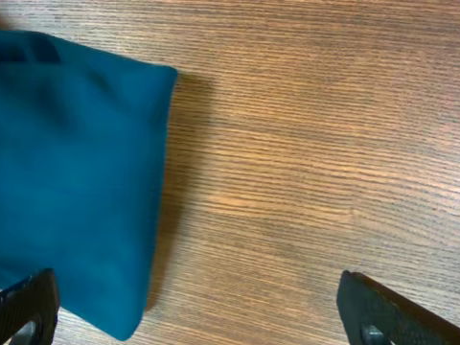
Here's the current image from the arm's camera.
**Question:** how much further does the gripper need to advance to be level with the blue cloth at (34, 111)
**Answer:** Approx. 11.6 centimetres.

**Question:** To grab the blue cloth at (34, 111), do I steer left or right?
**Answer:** Hmm, left.

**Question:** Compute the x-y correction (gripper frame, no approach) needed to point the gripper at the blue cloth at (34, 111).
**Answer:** Shift 10.6 centimetres left and 2.6 centimetres up.

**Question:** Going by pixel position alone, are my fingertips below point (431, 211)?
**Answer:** Yes.

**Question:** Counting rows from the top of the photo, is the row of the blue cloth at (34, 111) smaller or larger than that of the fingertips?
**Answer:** The row number is smaller for the blue cloth at (34, 111).

